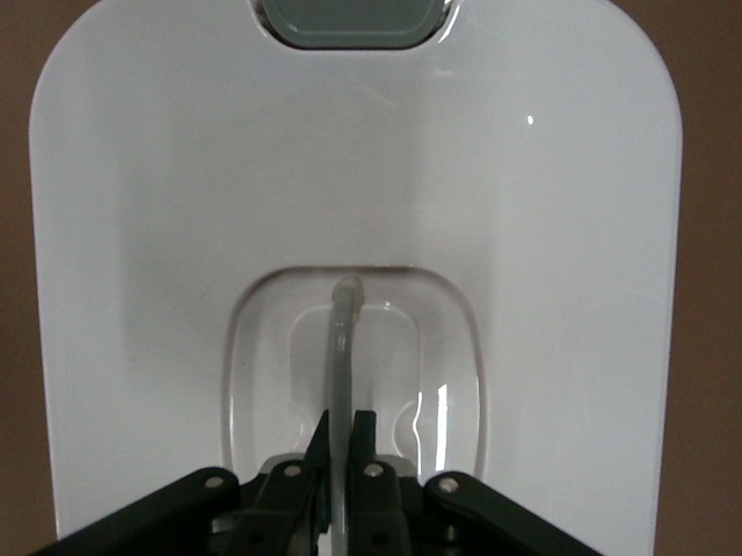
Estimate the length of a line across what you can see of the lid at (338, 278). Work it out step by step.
Physical size ~ 23.6 cm
Endpoints: (37, 278), (674, 278)
Size in pixels = 674 - 37 = 637 px
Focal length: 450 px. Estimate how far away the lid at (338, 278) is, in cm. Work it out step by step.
Depth = focal length * physical size / size in pixels = 450 * 23.6 / 637 = 16.7 cm
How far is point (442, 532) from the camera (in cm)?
10.6
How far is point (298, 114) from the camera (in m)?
0.156
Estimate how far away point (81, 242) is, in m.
0.166
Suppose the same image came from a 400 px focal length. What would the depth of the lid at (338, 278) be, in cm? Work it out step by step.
Depth = focal length * physical size / size in pixels = 400 * 23.6 / 637 = 14.8 cm
